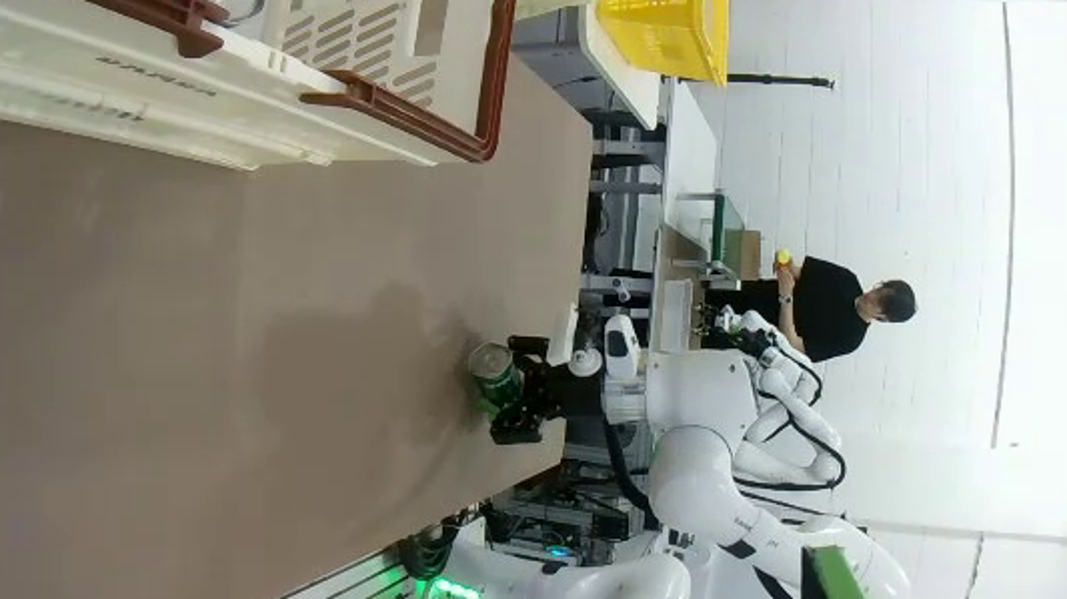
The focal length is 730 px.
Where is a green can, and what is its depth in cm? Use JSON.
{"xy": [493, 367], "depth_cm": 84.9}
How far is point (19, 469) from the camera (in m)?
0.33
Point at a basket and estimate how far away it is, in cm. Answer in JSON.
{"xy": [667, 27], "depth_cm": 122.1}
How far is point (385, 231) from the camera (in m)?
0.68
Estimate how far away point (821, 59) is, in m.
4.34
